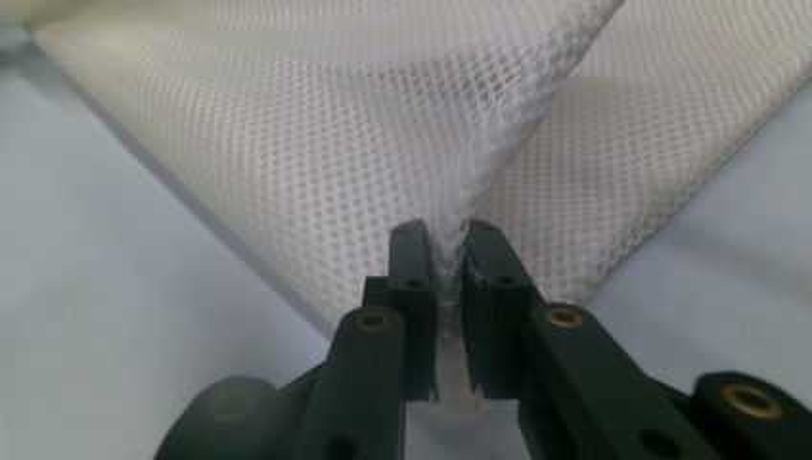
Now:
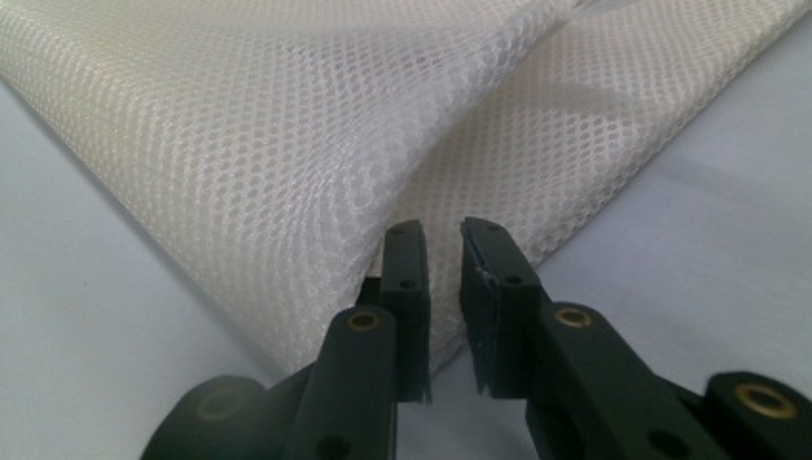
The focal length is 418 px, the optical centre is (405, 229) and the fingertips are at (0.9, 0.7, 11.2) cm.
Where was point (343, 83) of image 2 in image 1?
[412, 108]
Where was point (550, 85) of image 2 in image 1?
[605, 105]
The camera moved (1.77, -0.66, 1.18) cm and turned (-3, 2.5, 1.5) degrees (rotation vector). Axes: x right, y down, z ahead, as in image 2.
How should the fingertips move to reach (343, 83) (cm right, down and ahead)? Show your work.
Match in image 1: (412, 108)
Lens distortion: small
Without the rotation = (412, 108) rotated by (3, -2.5, -1.5) degrees = (390, 84)
Parallax in x = 390 − 343 = 47 px
Pixels from centre = 390 − 405 = -15 px
Depth = (focal length × move right − pixels from centre × move ahead) ÷ parallax = (418 × 1.77 − (-15) × 1.18) ÷ 47 = (739.86 − (-17.7)) ÷ 47 = 757.56 ÷ 47 = 16.1 cm
Right of the camera = (x − centre x) × depth ÷ focal length = (343 − 405) × 16.1 ÷ 418 = -2.4 cm
Down from the camera = (y − centre y) × depth ÷ focal length = (83 − 229) × 16.1 ÷ 418 = -5.6 cm
Offset = (right, down, depth) − fingertips = (-2.4, -5.6, 16.1) − (0.9, 0.7, 11.2) = (-3.3, -6.3, 4.9) cm
Would the fingertips close on that exact spot? no
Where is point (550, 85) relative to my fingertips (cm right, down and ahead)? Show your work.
Match in image 1: (605, 105)
Lens distortion: small
Without the rotation = (605, 105) rotated by (3, -2.5, -1.5) degrees = (583, 79)
Parallax in x = 583 − 550 = 33 px
Pixels from centre = 583 − 405 = 178 px
Depth = (focal length × move right − pixels from centre × move ahead) ÷ parallax = (418 × 1.77 − 178 × 1.18) ÷ 33 = (739.86 − 210.04) ÷ 33 = 529.82 ÷ 33 = 16.1 cm
Right of the camera = (x − centre x) × depth ÷ focal length = (550 − 405) × 16.1 ÷ 418 = 5.6 cm
Down from the camera = (y − centre y) × depth ÷ focal length = (85 − 229) × 16.1 ÷ 418 = -5.5 cm
Offset = (right, down, depth) − fingertips = (5.6, -5.5, 16.1) − (0.9, 0.7, 11.2) = (4.7, -6.2, 4.9) cm
Would the fingertips close on that exact spot? no
